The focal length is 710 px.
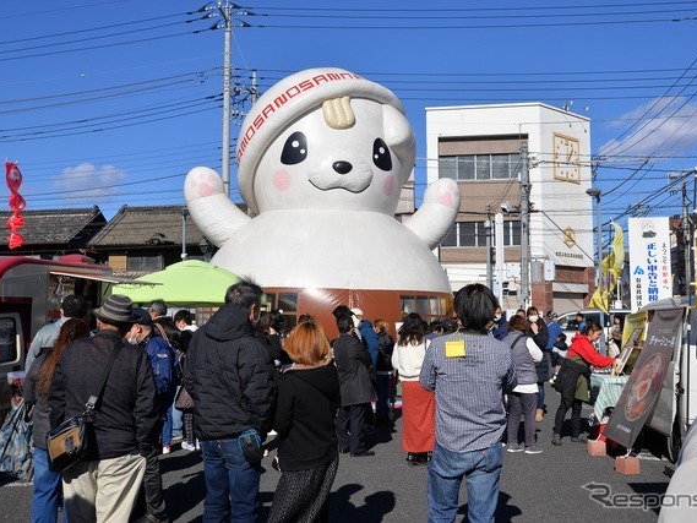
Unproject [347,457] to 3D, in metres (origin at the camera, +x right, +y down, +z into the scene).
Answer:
(-0.01, 2.29, 8.35)

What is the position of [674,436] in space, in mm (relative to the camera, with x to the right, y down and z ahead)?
(3177, 1708, 6962)

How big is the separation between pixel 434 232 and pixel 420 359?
8.37 m

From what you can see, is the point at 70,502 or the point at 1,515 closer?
the point at 70,502

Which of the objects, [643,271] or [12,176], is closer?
[643,271]

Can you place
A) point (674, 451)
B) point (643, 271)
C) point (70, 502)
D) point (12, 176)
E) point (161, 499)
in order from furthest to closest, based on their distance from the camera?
1. point (12, 176)
2. point (643, 271)
3. point (674, 451)
4. point (161, 499)
5. point (70, 502)

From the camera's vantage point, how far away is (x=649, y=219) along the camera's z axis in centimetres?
1345

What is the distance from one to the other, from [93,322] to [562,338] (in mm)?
8876

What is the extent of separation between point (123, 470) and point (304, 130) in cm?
1119

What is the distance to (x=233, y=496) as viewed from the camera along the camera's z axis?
4.35m

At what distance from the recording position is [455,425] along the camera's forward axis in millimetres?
4078

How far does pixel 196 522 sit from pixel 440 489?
8.19ft

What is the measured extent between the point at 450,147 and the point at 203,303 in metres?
28.7

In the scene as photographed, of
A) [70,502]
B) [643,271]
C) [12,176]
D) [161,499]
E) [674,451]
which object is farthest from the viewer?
[12,176]

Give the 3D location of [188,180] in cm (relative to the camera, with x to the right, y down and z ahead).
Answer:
(-352, -177, 1566)

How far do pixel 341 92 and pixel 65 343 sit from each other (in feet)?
35.8

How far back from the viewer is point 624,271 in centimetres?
3630

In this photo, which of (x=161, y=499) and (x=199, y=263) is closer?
(x=161, y=499)

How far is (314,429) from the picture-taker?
4.19 meters

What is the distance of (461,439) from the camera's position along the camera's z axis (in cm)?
403

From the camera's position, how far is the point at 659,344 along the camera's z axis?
294 inches

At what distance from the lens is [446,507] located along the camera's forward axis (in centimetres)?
409

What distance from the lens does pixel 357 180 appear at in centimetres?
1472
